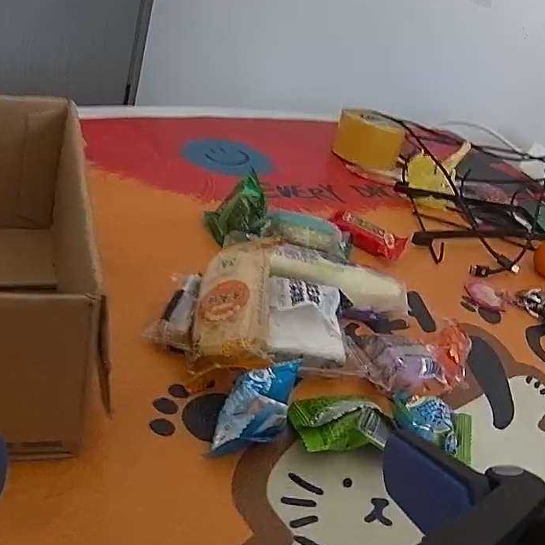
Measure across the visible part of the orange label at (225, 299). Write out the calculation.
Actual span ≈ 3.0 cm
Edges: (204, 319), (244, 283)
Apparent span = sqrt((244 - 204)^2 + (319 - 283)^2) = 54 px
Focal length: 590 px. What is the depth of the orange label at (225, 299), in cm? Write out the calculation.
Distance = focal length * actual span / apparent span = 590 * 3.0 / 54 = 32.8 cm
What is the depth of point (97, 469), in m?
0.262
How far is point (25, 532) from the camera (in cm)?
22.7
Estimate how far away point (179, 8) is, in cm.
176.1
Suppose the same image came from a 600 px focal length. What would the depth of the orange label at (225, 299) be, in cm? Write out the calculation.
Distance = focal length * actual span / apparent span = 600 * 3.0 / 54 = 33.3 cm
